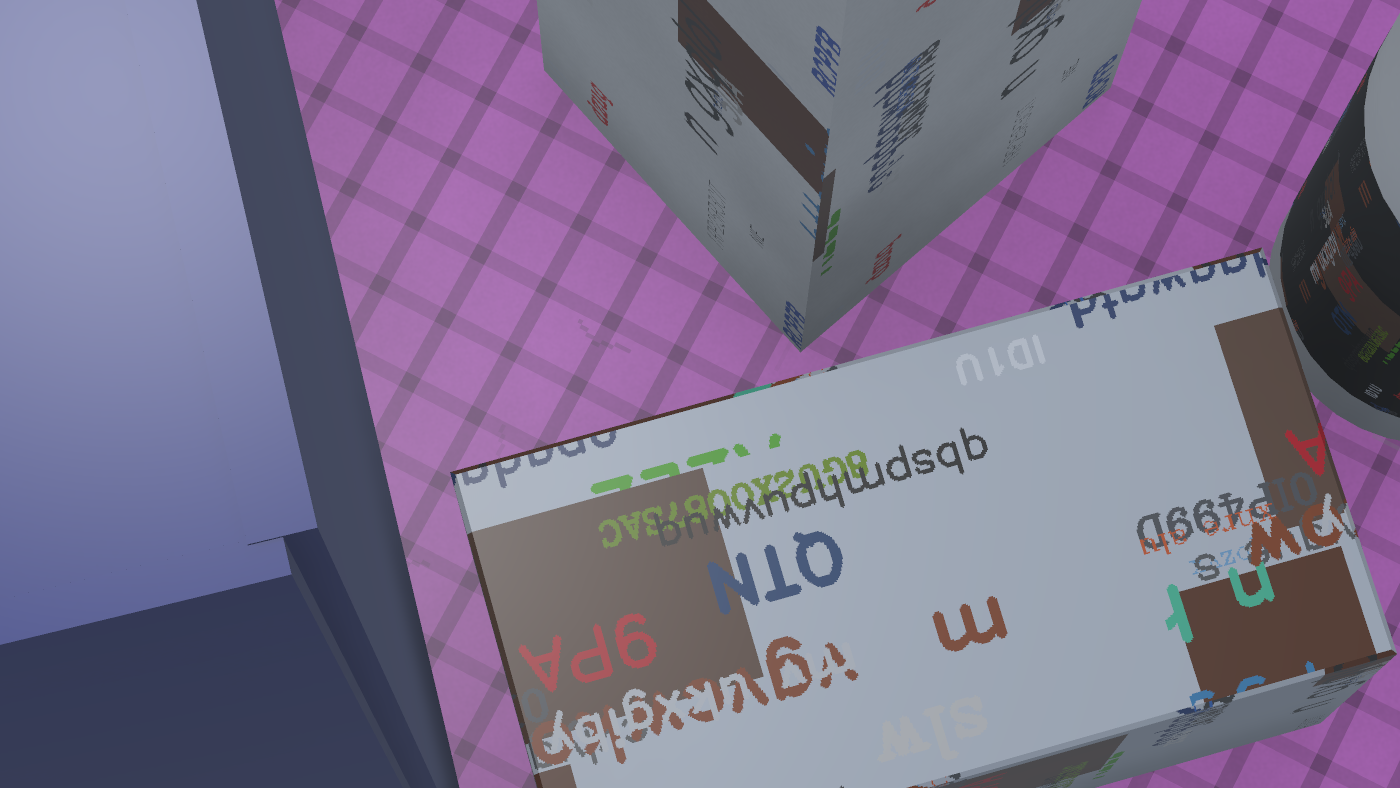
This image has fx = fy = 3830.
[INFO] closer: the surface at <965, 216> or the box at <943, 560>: box at <943, 560>
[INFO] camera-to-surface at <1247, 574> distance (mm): 581
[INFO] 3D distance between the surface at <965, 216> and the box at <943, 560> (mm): 105
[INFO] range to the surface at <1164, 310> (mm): 591
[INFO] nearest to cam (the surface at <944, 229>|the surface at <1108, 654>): surface at <1108, 654>
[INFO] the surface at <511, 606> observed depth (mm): 579
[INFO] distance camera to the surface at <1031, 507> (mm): 584
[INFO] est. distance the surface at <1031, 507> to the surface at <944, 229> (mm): 96
